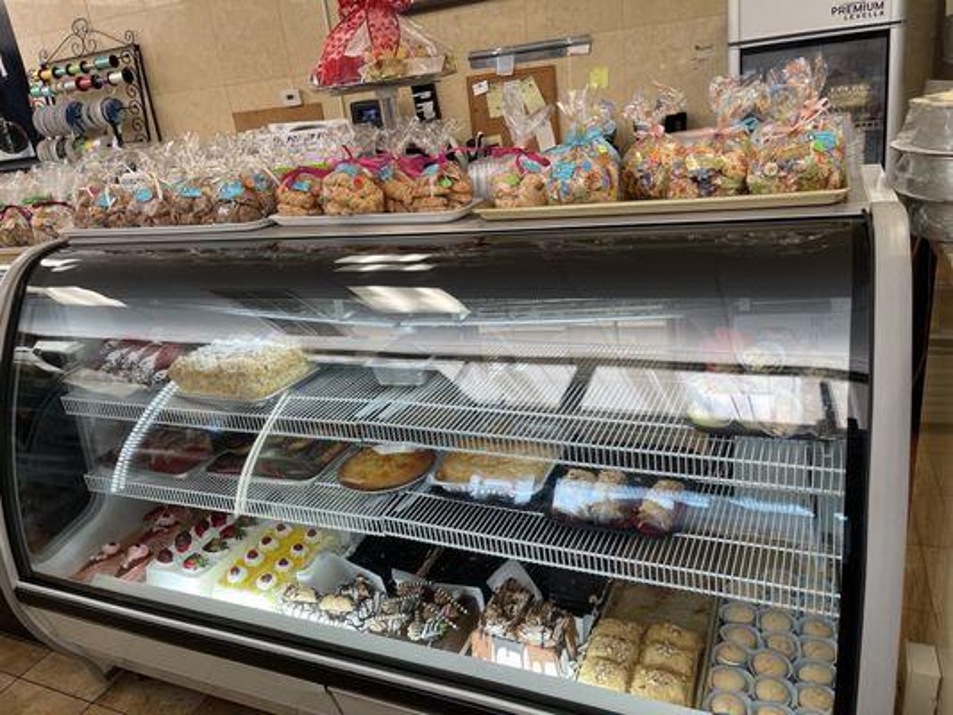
Hey, how wide's the cellophane wrapped treat seen at (800, 136)? Answer in a sentence. -> The physical width of the cellophane wrapped treat seen at (800, 136) comes out to 0.15 meters.
So which is larger, the round cake or else the pastry tray seen at (669, 204)? Answer in a sentence. -> Of the round cake and the pastry tray seen at (669, 204), the bigger one in real life is the pastry tray.
Work out how long the powdered sugar dessert is. Answer in a sentence. -> Based on the photo, the length of the powdered sugar dessert is estimated at 0.29 meters.
Which is nearer to the camera, would you say: the pastry tray seen at (669, 204) or the round cake? Answer in a sentence. -> Of the round cake and the pastry tray seen at (669, 204), the one nearer the lens is the pastry tray.
